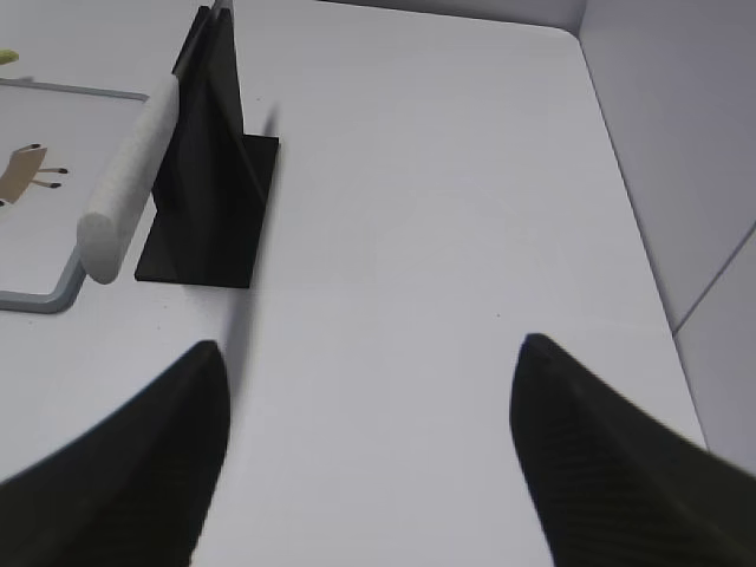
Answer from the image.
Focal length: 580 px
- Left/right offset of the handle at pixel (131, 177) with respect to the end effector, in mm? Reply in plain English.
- About 108 millimeters to the left, I think.
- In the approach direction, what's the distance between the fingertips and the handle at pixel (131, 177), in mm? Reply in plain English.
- Estimated 162 millimeters.
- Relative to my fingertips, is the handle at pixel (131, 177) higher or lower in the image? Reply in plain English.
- In the image, the handle at pixel (131, 177) appears higher than the fingertips.
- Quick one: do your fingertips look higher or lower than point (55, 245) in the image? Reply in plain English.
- The fingertips are lower in the image.
